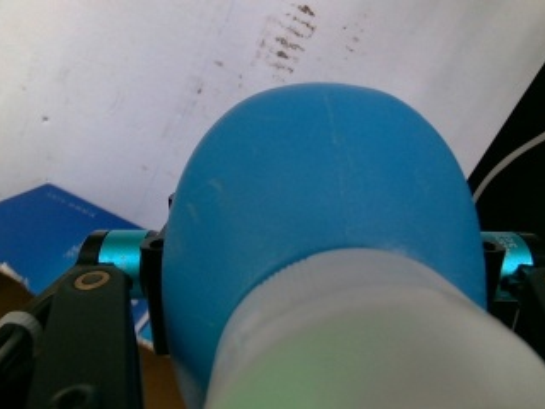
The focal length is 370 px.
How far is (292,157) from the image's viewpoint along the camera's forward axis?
87mm

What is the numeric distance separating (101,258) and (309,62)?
1.028 ft

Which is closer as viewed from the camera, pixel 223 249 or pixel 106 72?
pixel 223 249

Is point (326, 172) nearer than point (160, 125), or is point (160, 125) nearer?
point (326, 172)

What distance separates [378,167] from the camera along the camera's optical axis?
0.286ft

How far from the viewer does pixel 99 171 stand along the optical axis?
36.7cm

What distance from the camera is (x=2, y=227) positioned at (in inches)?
10.31

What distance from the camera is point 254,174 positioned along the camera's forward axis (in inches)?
3.43

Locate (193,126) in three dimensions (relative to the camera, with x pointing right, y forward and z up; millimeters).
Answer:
(-78, 365, 77)

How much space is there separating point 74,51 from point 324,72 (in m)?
0.237

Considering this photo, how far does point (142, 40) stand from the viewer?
34.1 centimetres

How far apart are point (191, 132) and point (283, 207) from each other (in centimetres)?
30.4

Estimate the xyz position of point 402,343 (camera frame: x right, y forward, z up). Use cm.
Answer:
(1.9, 5.3, -2.0)

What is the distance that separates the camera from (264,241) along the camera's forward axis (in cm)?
8.1

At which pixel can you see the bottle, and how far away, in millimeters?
(321,188), 83 millimeters

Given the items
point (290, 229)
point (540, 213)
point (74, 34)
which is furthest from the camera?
point (540, 213)

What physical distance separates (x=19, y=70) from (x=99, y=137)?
90 mm

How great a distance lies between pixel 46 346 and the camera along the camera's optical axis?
0.215 feet
